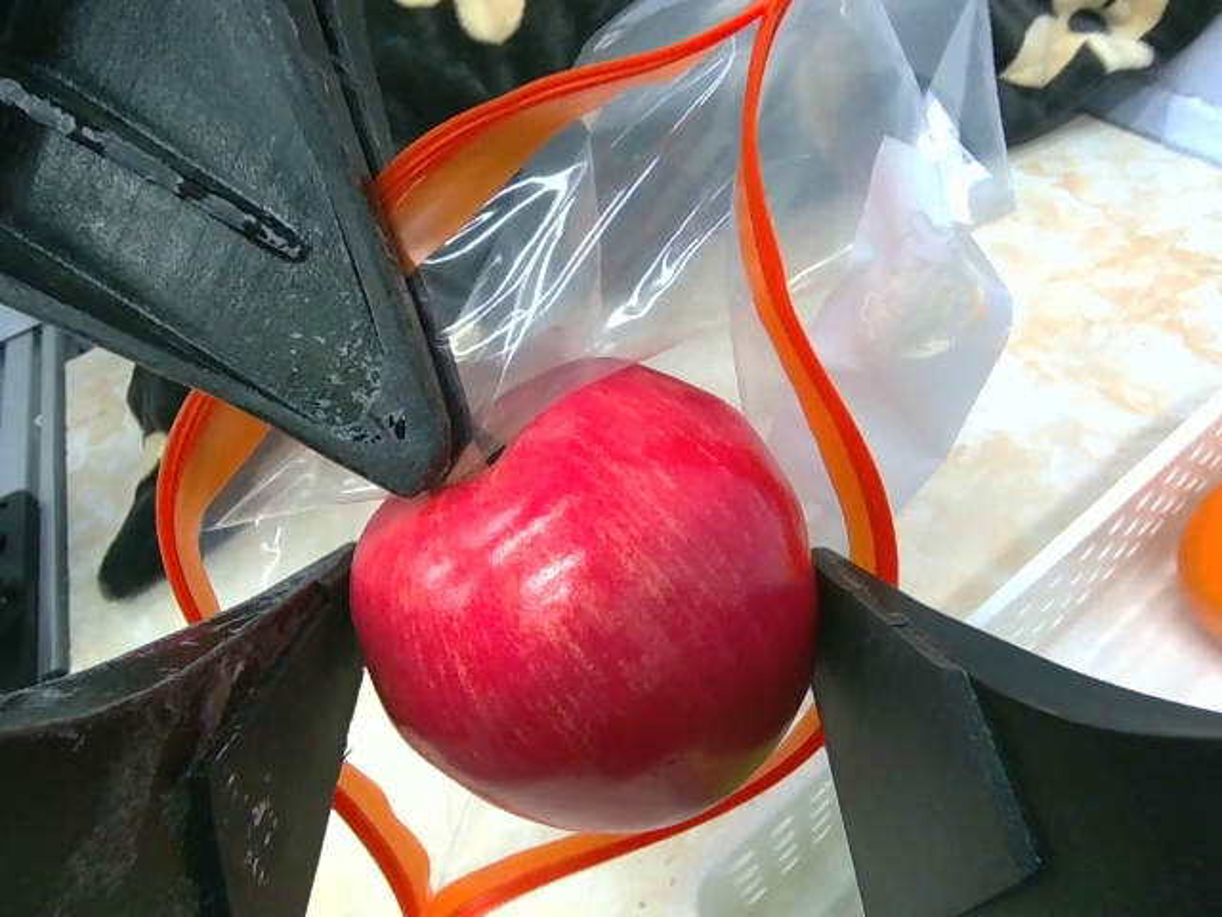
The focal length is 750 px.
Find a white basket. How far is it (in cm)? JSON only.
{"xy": [1096, 606], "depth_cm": 29.4}
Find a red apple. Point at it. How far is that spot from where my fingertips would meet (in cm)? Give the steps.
Where the fingertips would meet: at (592, 566), depth ~ 14.9 cm
Red apple: at (583, 616), depth ~ 9.8 cm
Forward = object depth - fingertip depth = 9.8 - 14.9 = -5.1 cm
Right of the fingertips ~ 0.0 cm
Down from the fingertips ~ 0.0 cm
Total distance = sqrt(forward**2 + right**2 + down**2) = sqrt((-5.1)**2 + 0.0**2 + 0.0**2) = 5.1 cm
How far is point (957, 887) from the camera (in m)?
0.085
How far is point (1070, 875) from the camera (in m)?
0.067
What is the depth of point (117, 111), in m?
0.093
